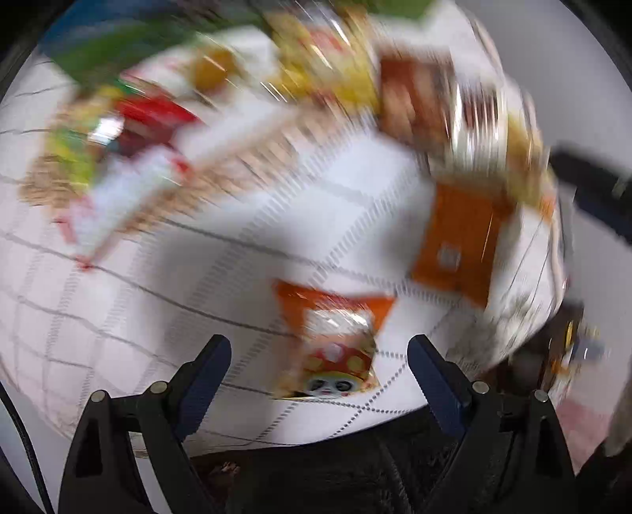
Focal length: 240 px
The distance between the camera and the surface at (x=188, y=223) comes out to 0.130 m.
The distance between the camera and the surface at (x=268, y=251) comes out to 0.141 m.
The additional distance from the camera to the surface at (x=182, y=358), beyond the surface at (x=209, y=84), is 0.027 m.
